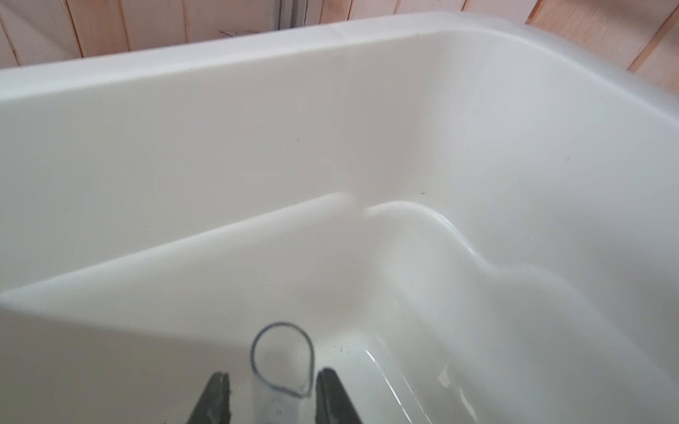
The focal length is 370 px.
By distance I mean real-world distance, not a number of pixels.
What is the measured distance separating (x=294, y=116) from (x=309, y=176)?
24mm

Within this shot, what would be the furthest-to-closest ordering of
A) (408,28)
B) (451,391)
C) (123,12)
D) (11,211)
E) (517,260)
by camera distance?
(123,12)
(451,391)
(517,260)
(408,28)
(11,211)

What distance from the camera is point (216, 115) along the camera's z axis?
9.2 centimetres

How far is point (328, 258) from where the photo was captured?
159 millimetres

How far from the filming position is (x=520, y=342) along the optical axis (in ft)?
0.467

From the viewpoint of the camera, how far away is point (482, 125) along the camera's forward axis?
129 mm

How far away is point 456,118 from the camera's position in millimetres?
132

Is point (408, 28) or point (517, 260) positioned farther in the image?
point (517, 260)

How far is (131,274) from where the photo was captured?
0.353 feet

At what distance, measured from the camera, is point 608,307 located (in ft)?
0.388

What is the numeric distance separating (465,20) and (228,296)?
123 mm

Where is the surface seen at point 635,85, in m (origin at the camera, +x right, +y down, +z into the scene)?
(0.073, -0.031, 0.106)

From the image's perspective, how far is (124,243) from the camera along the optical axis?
0.330ft

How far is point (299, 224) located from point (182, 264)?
0.044 metres

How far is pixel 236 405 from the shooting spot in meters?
0.189

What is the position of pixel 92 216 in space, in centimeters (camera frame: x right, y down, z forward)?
(-6.7, 0.1, 8.9)

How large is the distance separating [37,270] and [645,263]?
16.0 centimetres

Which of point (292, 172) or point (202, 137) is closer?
point (202, 137)

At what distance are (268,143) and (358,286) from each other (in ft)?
0.323

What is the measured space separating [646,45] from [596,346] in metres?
0.179

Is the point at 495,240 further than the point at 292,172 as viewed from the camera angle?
Yes

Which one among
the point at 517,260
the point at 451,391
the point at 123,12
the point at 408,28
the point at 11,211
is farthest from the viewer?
the point at 123,12

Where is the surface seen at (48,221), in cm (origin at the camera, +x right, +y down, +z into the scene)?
(-7.6, 0.3, 8.3)
